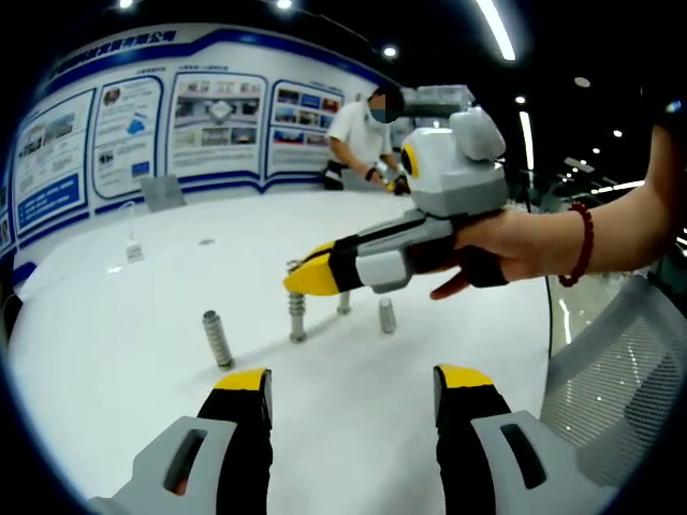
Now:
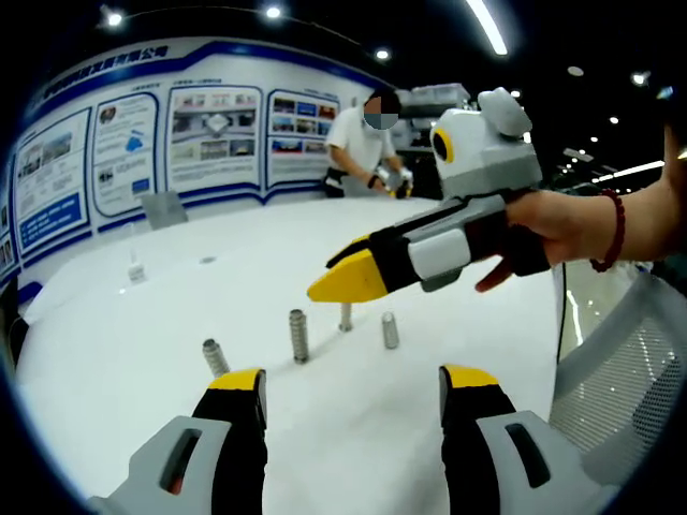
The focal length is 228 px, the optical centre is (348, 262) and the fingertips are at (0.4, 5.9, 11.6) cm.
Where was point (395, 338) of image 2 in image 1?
[392, 322]
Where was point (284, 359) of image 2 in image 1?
[282, 338]
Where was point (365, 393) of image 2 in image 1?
[362, 374]
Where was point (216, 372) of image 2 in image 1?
[214, 347]
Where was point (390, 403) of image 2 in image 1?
[386, 388]
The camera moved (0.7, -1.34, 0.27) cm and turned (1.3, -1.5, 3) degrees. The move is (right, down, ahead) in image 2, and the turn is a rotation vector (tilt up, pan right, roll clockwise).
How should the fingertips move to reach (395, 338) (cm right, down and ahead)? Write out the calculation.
In image 1: (392, 322)
Lens distortion: too large to triangulate
Depth ≈ 23.6 cm
Right of the camera ≈ 5.2 cm
Down from the camera ≈ 8.2 cm
Offset = (right, down, depth) - fingertips = (5.2, 8.2, 23.6) - (0.4, 5.9, 11.6) = (4.8, 2.3, 12.0) cm
If I closed now, would that point be between the fingertips? no
